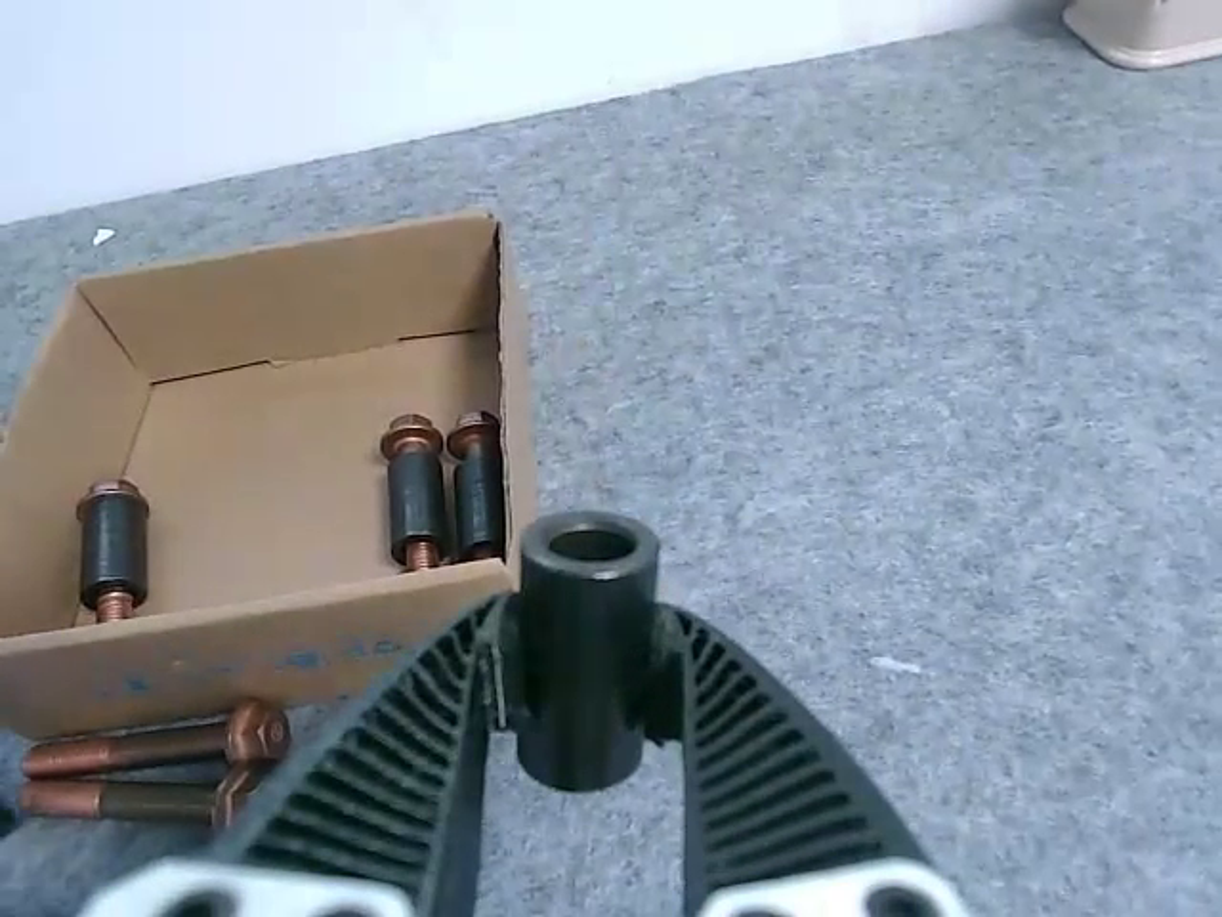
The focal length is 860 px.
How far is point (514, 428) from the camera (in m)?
0.255
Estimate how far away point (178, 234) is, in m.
0.414
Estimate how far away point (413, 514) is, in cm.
26.7
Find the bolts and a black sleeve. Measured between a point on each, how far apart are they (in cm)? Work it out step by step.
Bolts: pixel (155, 747), depth ≈ 23.8 cm
Black sleeve: pixel (583, 575), depth ≈ 10.0 cm
Difference across the image ≈ 14.2 cm
Depth difference = 23.8 - 10.0 = 13.8 cm
Straight-line distance = √(difference across the image² + depth difference²) = √(14.2² + 13.8²) = 19.8 cm
